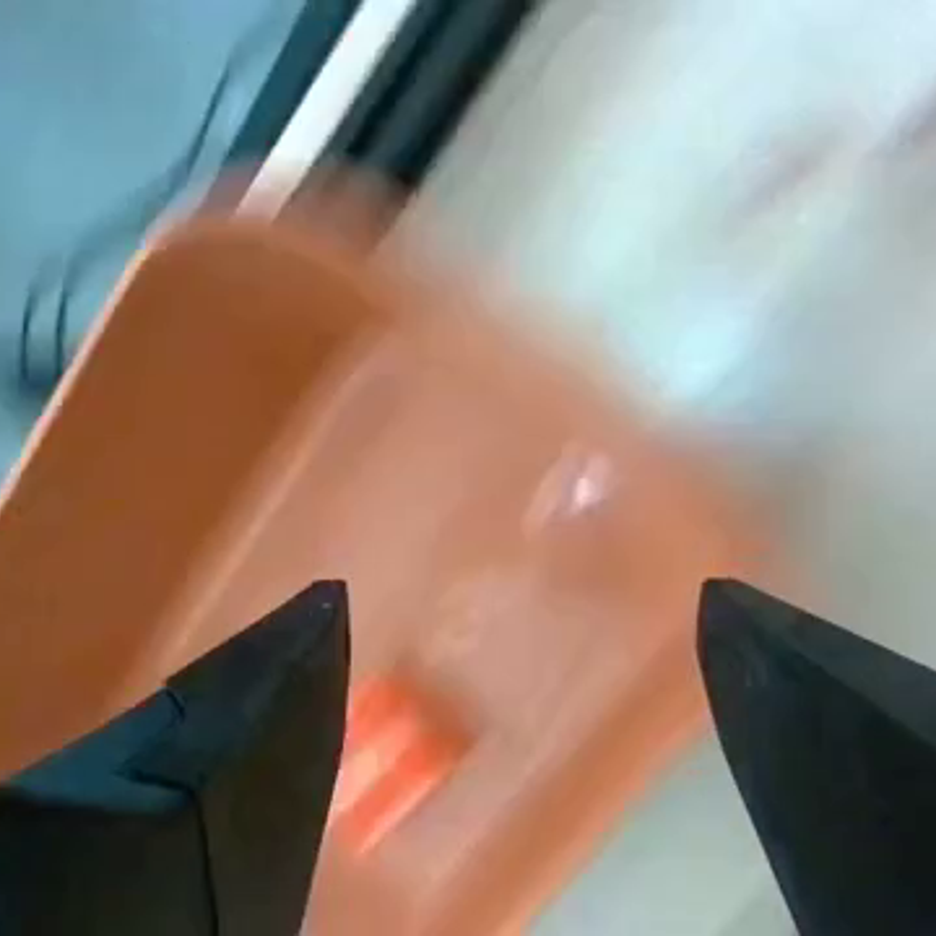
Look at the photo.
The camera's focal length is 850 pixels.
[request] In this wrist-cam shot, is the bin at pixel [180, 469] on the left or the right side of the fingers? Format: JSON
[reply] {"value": "left"}
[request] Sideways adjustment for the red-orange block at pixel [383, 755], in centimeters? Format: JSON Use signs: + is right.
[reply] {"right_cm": -2.7}
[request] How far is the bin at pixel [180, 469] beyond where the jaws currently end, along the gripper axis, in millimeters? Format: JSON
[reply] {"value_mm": 100}
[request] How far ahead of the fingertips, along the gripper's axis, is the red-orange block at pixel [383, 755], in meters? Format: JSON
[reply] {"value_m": 0.095}
